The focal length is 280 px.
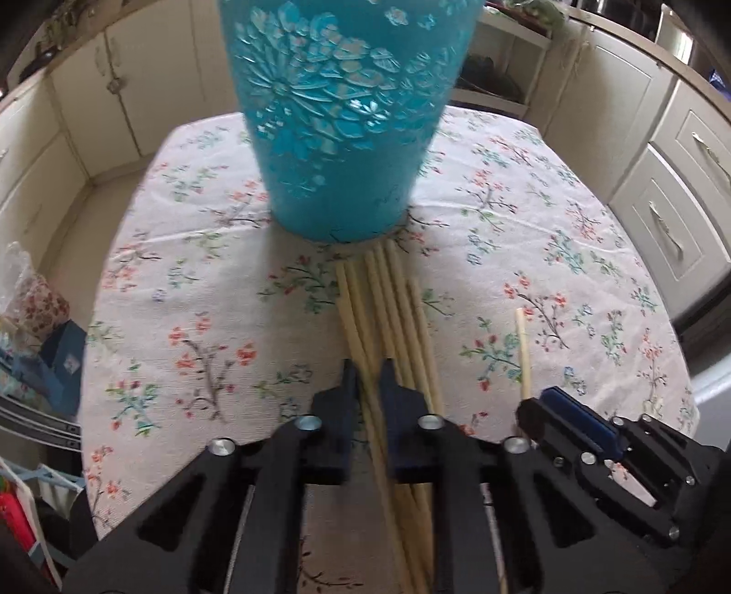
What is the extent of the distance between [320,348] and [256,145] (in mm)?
109

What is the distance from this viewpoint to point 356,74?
0.076 metres

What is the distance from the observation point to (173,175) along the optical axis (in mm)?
194

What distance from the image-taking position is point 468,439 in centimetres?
7.0

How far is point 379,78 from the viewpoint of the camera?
7.9 cm

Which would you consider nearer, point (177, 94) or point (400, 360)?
point (400, 360)

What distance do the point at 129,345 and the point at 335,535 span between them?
148mm

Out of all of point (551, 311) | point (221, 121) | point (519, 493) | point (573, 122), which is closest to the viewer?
point (519, 493)

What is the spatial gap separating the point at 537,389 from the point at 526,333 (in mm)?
35

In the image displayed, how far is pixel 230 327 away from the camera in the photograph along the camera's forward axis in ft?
0.444

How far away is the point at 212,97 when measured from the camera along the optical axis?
0.709m

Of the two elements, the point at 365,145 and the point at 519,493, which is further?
the point at 365,145

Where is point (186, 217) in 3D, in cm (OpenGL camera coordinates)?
(-13.0, 5.8, -17.1)

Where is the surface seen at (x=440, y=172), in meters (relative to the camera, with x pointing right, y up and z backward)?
(0.067, 0.108, -0.221)

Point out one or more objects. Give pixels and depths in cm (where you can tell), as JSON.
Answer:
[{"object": "teal cut-out basket", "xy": [343, 114], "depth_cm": 9.2}, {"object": "plastic bag", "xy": [28, 292]}]

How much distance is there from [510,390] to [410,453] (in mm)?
89

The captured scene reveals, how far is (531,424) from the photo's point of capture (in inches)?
4.22

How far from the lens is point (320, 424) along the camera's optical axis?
0.259ft
